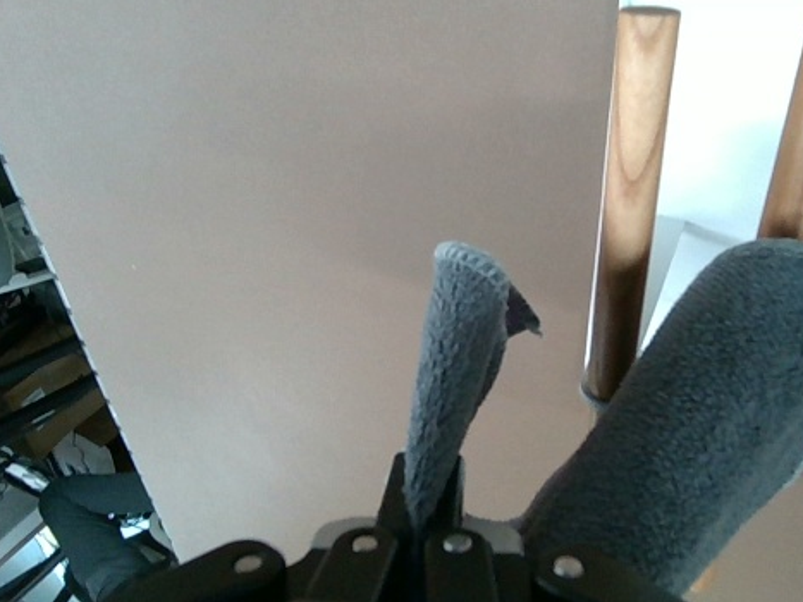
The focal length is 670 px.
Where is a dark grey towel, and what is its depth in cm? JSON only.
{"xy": [702, 434], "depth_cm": 15.5}
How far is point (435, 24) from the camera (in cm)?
31.8
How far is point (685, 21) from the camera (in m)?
0.267
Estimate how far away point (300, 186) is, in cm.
41.1
